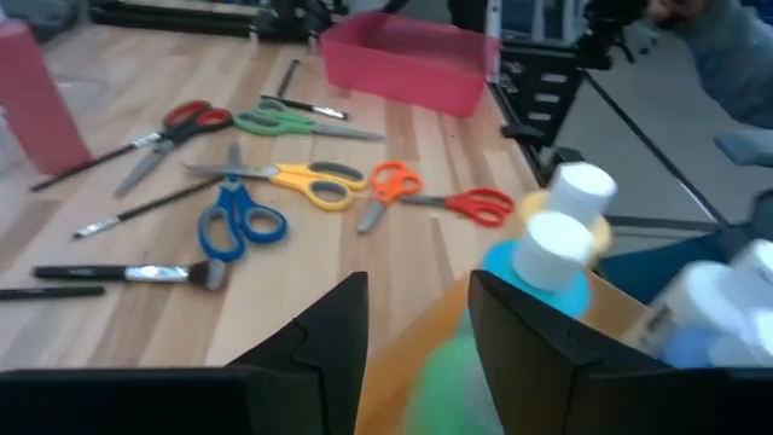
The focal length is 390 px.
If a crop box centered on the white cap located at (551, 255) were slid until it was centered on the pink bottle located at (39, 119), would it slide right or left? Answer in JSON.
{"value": "left"}
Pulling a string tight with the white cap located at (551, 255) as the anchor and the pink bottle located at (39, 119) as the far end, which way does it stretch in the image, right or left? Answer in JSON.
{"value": "left"}
